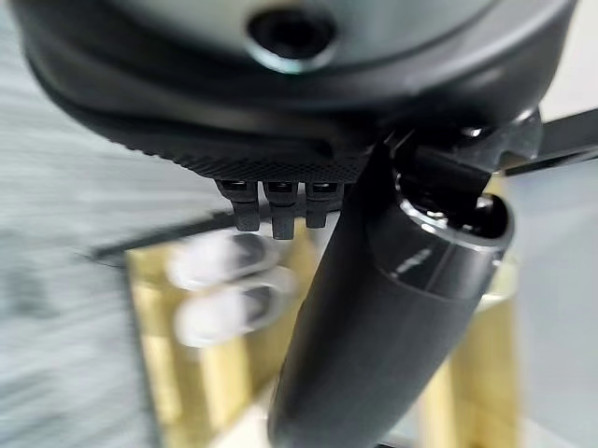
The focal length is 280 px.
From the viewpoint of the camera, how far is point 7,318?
441mm

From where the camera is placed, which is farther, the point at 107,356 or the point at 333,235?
the point at 107,356

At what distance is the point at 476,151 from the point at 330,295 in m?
0.041

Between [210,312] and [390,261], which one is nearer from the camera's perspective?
[390,261]

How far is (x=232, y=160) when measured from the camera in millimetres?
70

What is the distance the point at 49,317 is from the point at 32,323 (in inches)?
0.94

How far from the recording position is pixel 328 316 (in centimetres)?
6.4

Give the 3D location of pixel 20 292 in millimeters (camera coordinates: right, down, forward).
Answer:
(-479, 93, 457)

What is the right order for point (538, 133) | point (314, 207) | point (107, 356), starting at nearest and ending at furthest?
point (538, 133)
point (314, 207)
point (107, 356)

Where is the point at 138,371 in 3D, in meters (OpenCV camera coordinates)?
(-0.358, 0.279, 0.584)

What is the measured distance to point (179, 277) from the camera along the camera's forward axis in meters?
0.418

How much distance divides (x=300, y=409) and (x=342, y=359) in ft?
0.075

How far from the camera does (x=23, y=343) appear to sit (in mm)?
454

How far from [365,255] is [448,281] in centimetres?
1.5

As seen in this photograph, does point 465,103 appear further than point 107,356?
No

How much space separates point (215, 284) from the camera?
0.453 m

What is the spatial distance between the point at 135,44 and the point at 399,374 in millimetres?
75

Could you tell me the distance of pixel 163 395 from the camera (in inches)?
21.49

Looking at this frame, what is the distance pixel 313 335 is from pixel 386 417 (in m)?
0.028

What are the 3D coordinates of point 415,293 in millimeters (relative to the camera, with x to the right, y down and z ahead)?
(19, 11, 53)

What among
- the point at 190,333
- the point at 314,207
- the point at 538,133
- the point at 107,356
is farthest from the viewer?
the point at 107,356

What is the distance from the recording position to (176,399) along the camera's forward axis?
1.835 feet

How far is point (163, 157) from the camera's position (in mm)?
71
